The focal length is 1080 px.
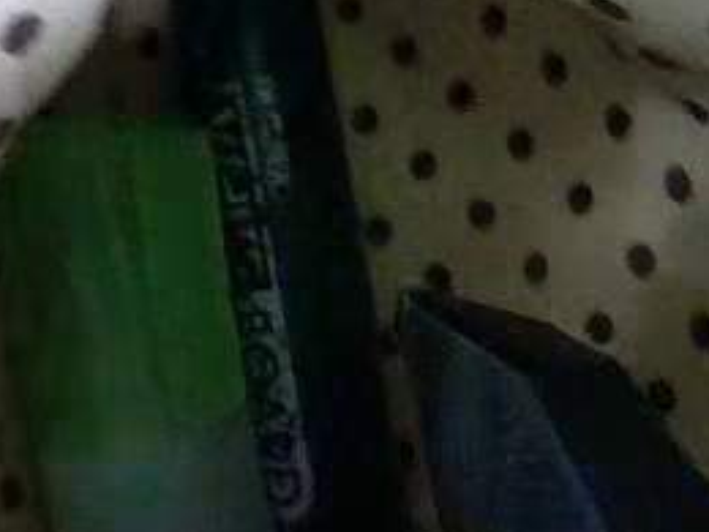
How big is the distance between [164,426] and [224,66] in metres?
0.037

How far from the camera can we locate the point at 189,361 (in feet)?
0.349

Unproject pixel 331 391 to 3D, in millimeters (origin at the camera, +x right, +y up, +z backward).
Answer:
(-3, -14, -119)

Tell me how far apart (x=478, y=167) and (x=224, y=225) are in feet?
0.094

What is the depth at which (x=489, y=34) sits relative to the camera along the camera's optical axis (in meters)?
0.121

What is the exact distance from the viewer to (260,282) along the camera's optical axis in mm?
114

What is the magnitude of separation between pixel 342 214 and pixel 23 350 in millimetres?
37

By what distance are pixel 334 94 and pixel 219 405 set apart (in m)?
0.036

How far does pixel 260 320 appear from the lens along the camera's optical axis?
114 millimetres

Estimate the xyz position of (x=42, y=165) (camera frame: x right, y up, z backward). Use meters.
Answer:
(-0.030, 0.010, -0.101)

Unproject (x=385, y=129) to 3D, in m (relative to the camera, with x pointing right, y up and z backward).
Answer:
(0.003, 0.015, -0.122)

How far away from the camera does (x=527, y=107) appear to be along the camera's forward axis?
119mm

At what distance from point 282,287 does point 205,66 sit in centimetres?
2.5

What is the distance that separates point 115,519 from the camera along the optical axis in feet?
0.345

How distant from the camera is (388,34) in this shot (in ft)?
0.397

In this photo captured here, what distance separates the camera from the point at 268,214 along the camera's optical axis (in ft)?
0.370

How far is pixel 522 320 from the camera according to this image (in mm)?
95

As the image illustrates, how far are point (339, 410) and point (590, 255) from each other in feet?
0.100
